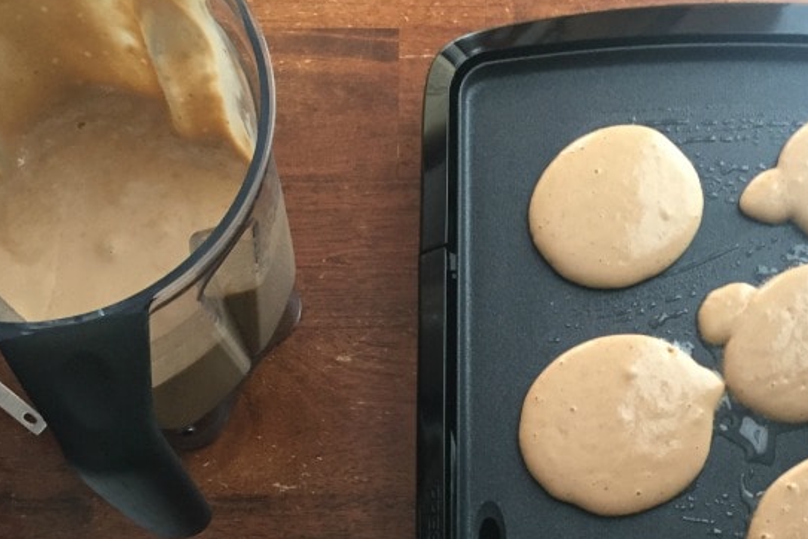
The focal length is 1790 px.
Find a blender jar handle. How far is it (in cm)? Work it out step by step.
Location: (109, 416)
Endpoints: (52, 323), (183, 535)
Size in the image = √((183 - 52)² + (535 - 323)²) = 249 px
True size ≈ 10.0 cm
Depth = focal length × true size / size in the image = 1790 × 10.0 / 249 = 71.9 cm
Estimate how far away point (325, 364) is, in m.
0.94
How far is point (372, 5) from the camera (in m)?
0.97
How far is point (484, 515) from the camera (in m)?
0.89
